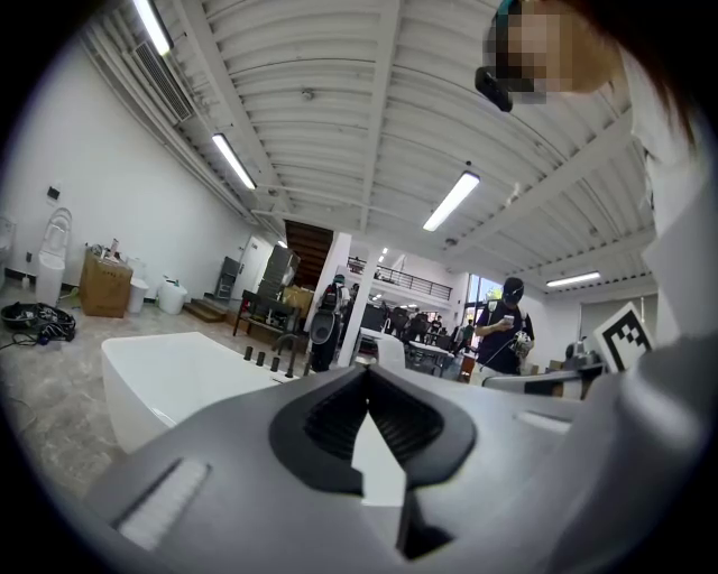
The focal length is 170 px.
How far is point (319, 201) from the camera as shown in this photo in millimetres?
2988

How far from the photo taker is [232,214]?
332.5 centimetres

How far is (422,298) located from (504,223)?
11.263 feet

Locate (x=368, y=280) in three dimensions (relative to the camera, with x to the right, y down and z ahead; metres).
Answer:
(0.109, -0.109, 3.271)

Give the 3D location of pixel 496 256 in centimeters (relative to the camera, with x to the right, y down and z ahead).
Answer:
(278.4, -63.4, 298.0)

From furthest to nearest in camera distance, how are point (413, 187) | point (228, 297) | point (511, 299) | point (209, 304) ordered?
point (228, 297)
point (209, 304)
point (413, 187)
point (511, 299)

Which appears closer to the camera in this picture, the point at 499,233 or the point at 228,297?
the point at 499,233

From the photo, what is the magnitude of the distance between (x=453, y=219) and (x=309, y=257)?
3544 millimetres

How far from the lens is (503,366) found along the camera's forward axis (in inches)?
39.61

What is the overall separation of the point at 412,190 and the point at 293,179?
1.962 m

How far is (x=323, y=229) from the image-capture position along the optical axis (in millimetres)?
3858

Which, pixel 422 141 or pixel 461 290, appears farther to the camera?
pixel 461 290

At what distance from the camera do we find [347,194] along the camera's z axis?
102.61 inches

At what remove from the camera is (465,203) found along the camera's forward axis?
198.1 cm

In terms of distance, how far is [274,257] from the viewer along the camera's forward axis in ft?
11.111

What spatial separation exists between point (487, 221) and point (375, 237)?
2049mm

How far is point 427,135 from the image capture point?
126.5 centimetres

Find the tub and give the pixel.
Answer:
(169,376)
